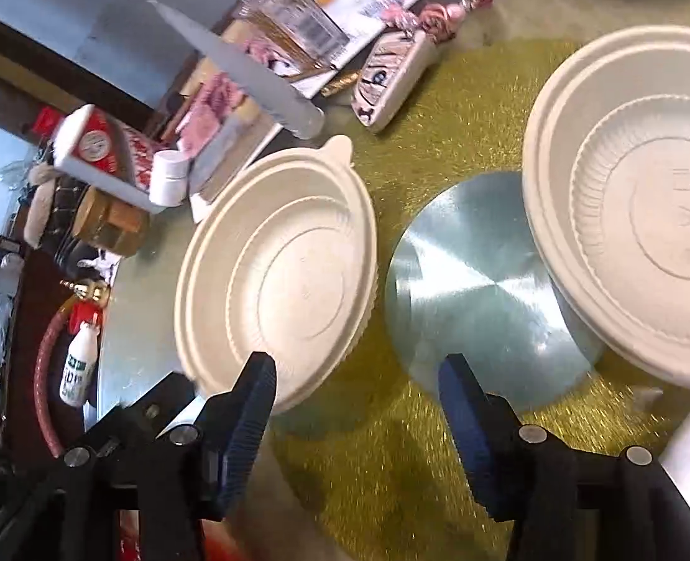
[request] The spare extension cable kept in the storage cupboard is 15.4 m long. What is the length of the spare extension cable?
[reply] 15.4 m
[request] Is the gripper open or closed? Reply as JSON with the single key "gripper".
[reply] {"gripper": "open"}
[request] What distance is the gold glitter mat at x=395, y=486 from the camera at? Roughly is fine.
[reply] 18 cm
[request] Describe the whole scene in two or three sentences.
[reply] A black two-fingered gripper reaches over a table with a glittery gold surface, where two beige bowls sit on either side of a shiny round disc. Assorted clutter, including bottles, a jar and a red and white box, is gathered toward the left and top. A reddish hose with a brass fitting is visible at the far left.
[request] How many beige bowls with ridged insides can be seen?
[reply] There are two beige bowls.
